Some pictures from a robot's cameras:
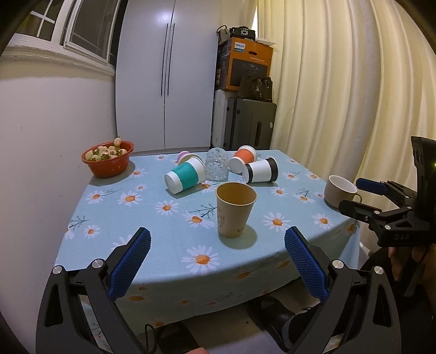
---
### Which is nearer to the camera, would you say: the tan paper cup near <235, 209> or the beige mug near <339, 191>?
The tan paper cup.

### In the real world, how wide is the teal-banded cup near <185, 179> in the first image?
61 mm, roughly.

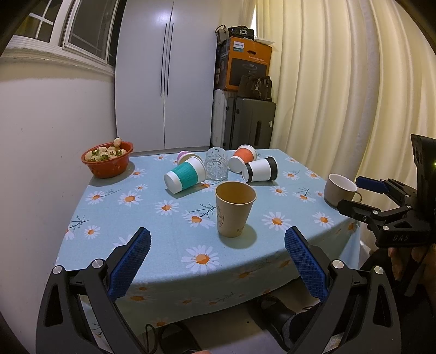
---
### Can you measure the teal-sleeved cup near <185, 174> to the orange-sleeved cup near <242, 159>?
They're about 200 mm apart.

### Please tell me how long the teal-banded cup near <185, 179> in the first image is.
It measures roughly 105 mm.

